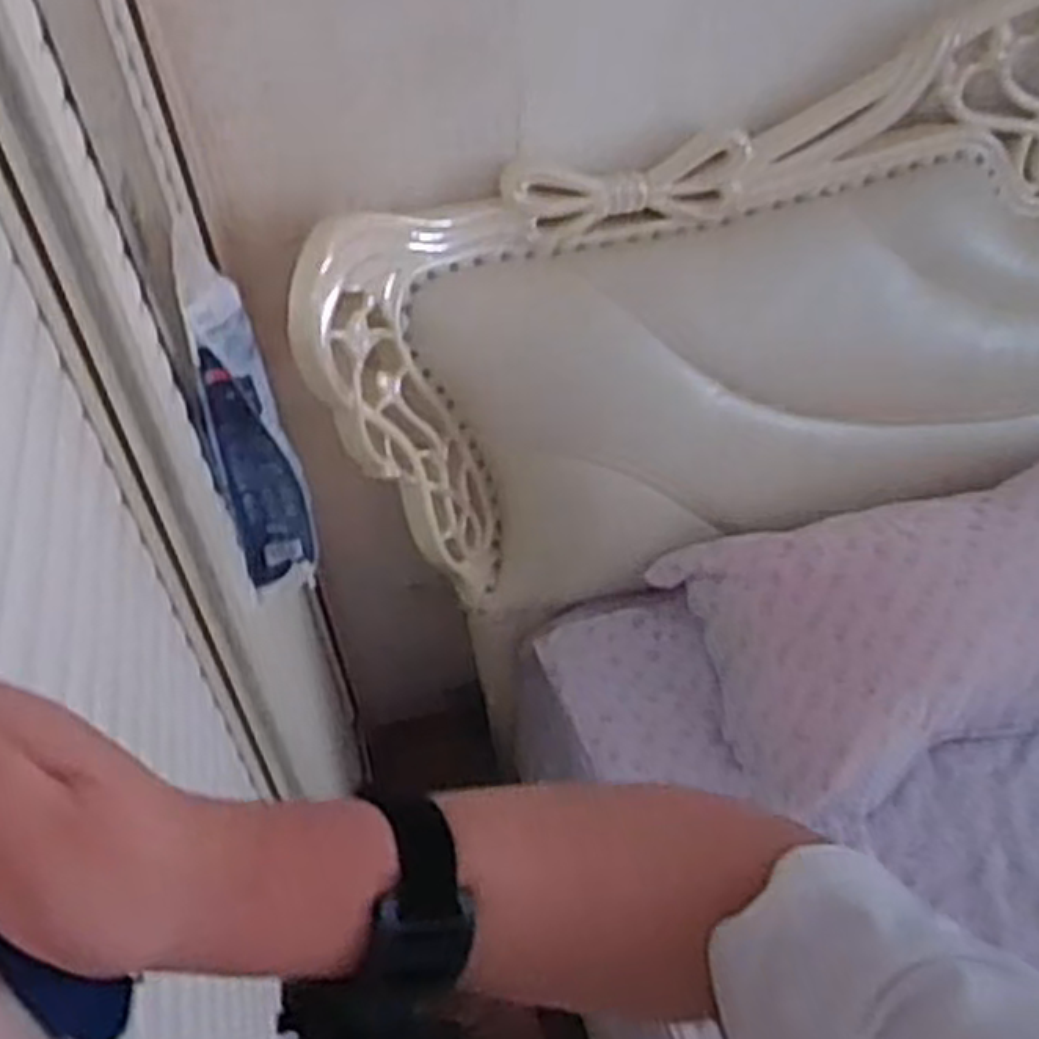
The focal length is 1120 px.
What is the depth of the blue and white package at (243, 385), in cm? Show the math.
Opposite edges: (177, 220), (302, 581)
Real size ≈ 38.2 cm
Size in pixels = √((302 − 177)² + (581 − 220)²) = 382 px
Depth = focal length × real size ÷ size in pixels = 1120 × 38.2 ÷ 382 = 112.0 cm
